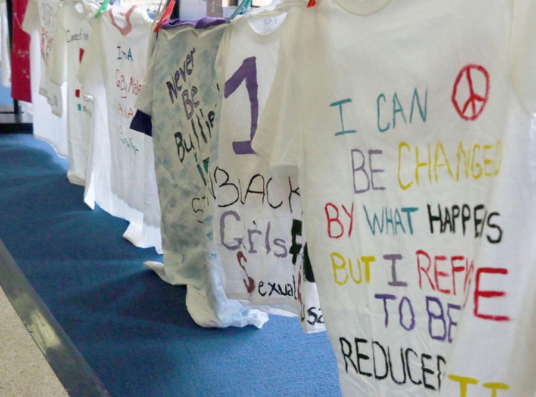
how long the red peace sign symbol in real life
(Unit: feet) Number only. 0.3
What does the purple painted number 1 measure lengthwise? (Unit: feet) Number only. 0.6
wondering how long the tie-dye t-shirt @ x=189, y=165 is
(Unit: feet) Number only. 2.5
